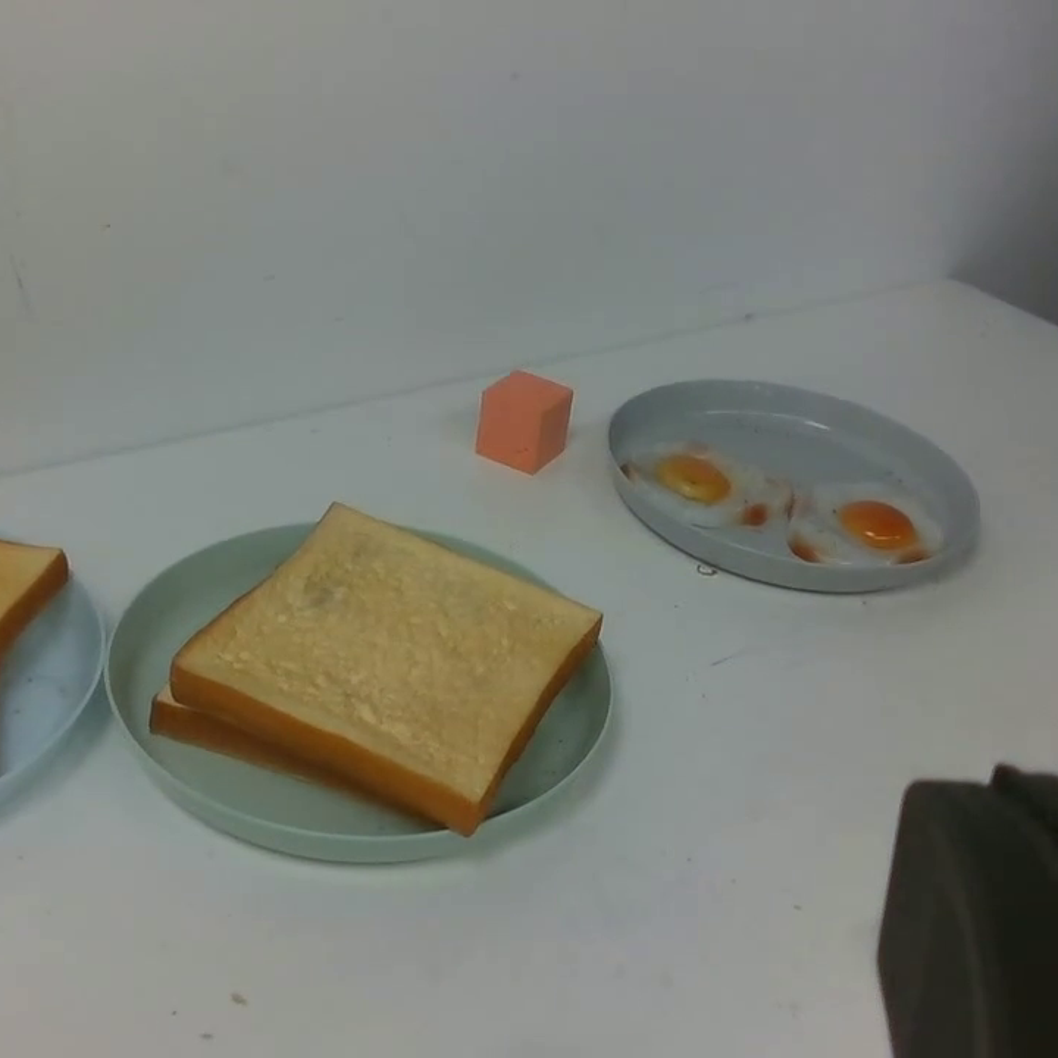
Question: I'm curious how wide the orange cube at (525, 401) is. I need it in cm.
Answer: approximately 4.6 centimetres

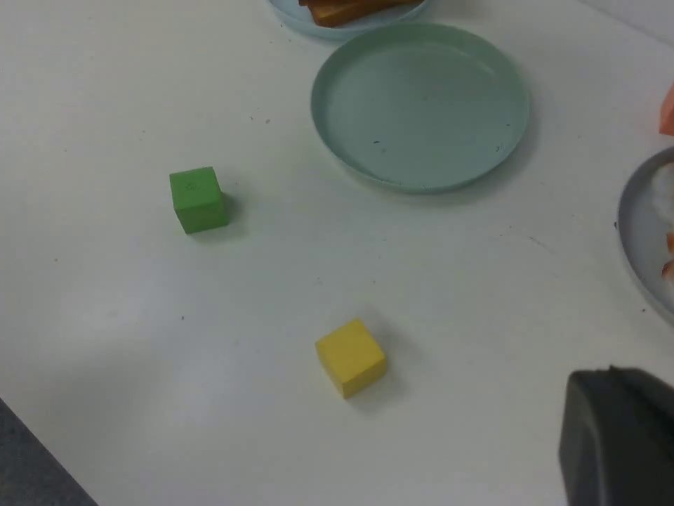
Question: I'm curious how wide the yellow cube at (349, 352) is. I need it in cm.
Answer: approximately 3.8 centimetres

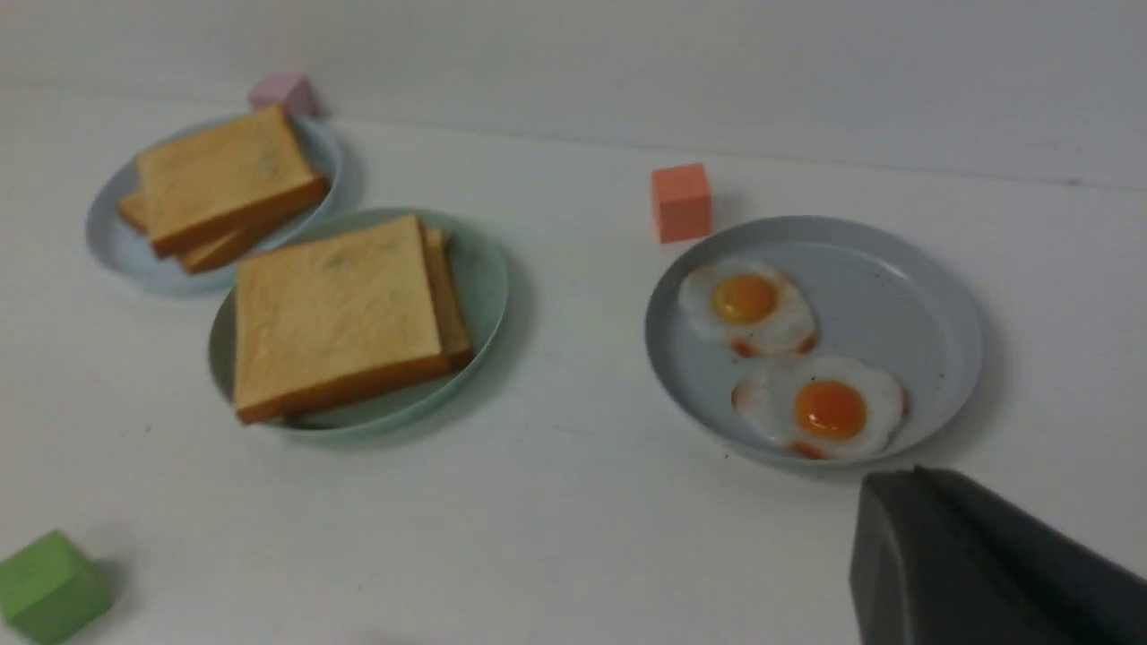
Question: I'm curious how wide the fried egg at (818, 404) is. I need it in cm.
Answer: approximately 9.0 centimetres

